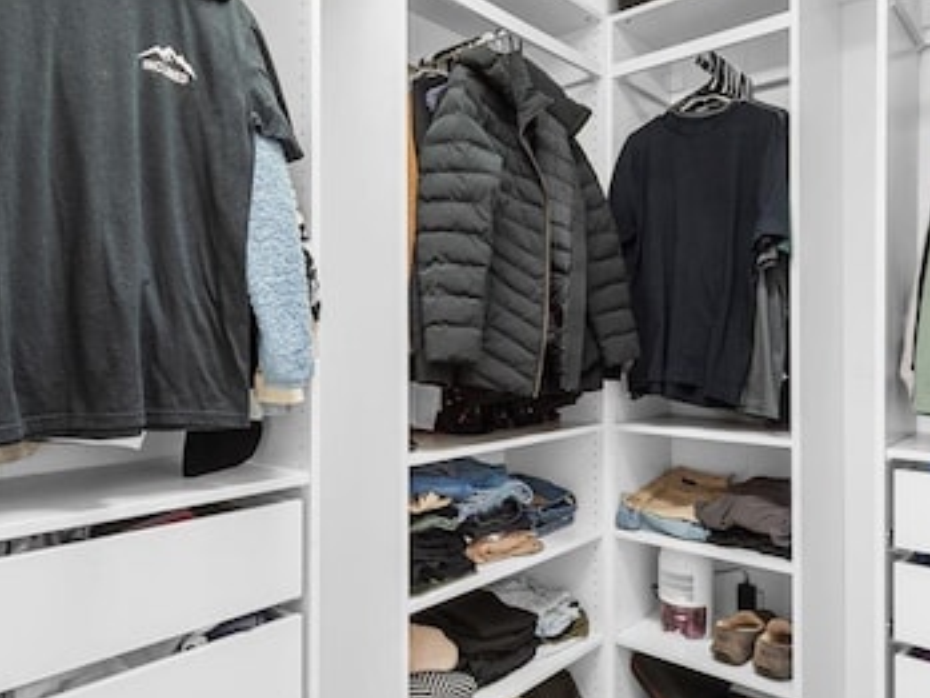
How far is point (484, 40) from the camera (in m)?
1.69
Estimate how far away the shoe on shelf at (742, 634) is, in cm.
184.4
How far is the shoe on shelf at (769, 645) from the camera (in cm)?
176.6
